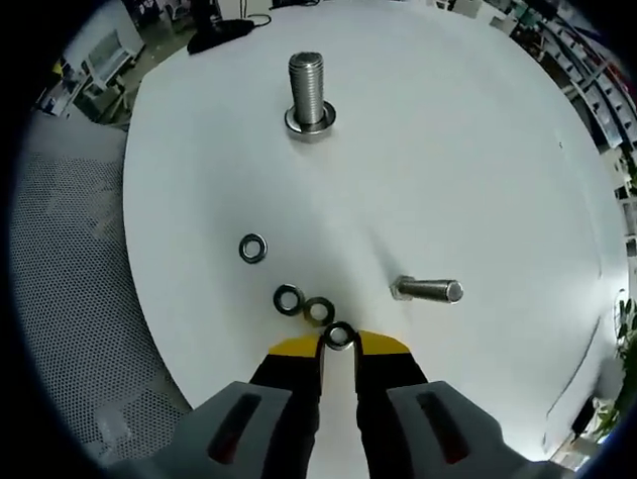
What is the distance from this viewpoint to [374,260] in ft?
0.45

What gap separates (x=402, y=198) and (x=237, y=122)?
6.13 inches

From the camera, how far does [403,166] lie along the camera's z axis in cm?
14.9

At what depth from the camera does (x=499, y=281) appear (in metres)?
0.13

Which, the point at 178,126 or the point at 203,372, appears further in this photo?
the point at 178,126

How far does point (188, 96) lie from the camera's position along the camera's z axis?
6.90 inches

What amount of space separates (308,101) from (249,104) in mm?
86

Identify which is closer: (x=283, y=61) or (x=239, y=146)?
(x=239, y=146)

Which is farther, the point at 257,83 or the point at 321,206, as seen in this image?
the point at 257,83

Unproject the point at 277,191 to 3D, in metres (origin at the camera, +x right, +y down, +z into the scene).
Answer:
(-0.030, -0.034, 0.147)

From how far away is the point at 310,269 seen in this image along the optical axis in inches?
5.39

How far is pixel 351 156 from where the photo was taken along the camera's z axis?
0.15 m

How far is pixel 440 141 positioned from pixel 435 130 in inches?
0.52

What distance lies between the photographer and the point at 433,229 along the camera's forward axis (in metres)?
0.14

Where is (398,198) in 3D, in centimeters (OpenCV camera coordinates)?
(5.8, -3.0, 14.4)

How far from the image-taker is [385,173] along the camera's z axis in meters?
0.15

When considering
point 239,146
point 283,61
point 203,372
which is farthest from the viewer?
point 283,61

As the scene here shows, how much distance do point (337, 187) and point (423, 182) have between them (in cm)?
6.8

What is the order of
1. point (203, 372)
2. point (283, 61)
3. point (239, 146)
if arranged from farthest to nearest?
point (283, 61) → point (239, 146) → point (203, 372)

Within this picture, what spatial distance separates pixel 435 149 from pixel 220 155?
0.18 m

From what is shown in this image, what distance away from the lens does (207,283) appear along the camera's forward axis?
5.38 inches

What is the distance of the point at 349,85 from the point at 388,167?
0.10 m

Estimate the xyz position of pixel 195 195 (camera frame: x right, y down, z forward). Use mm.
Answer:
(-101, -36, 149)
